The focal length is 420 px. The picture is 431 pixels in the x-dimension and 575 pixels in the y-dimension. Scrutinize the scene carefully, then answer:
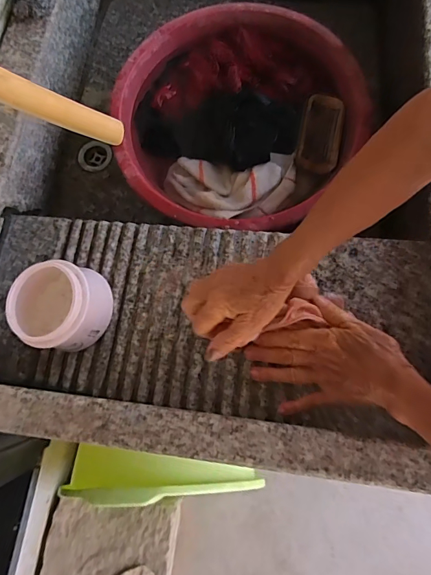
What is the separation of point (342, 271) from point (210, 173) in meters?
0.245

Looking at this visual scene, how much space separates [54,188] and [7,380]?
1.037 feet

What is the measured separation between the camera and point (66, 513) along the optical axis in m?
1.057

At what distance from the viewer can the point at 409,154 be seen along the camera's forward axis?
322 mm

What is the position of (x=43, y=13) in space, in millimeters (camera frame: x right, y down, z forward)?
(-229, -365, 495)

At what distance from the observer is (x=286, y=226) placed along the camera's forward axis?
21.47 inches

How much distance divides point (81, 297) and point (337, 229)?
284 millimetres

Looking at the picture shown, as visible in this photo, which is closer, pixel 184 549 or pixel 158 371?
pixel 158 371

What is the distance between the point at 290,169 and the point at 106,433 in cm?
41.3

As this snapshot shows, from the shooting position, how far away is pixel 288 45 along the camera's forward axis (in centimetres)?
59.8

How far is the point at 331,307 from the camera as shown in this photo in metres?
0.457

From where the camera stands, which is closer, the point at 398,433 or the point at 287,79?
the point at 398,433

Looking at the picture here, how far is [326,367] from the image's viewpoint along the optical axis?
451 millimetres

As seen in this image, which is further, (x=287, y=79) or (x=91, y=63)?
(x=91, y=63)

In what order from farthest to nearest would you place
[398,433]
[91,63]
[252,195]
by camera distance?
[91,63]
[252,195]
[398,433]

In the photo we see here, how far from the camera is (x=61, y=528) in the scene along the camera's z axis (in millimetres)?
1043

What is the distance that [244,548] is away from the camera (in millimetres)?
1155

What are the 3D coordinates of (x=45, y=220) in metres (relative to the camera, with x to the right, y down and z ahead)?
(-0.235, -0.101, 0.574)

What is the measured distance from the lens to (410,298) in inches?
18.32

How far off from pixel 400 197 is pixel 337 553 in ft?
3.394

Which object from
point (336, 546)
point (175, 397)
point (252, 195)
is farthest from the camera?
point (336, 546)

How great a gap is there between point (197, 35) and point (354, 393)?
22.09 inches

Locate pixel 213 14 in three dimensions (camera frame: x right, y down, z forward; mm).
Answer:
(-2, -436, 591)
